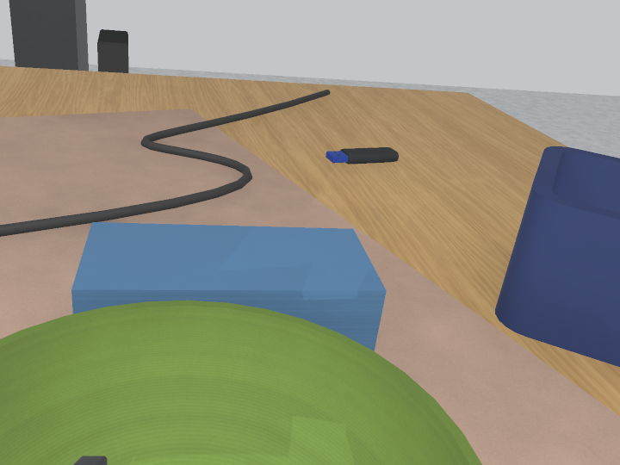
### What depth would a depth sensor at the camera report for the USB stick at 363,155?
a. 85.5 centimeters b. 43.2 centimeters c. 21.8 centimeters d. 11.0 centimeters
b.

### Not the pixel distance, the real one: how far is the block at 235,271 from the USB stick at 363,155?
a. 25.0 centimeters b. 43.3 centimeters
a.

### The block at 235,271 is how far from the camera?
a. 37.1 centimeters b. 69.0 centimeters c. 19.9 centimeters
c.

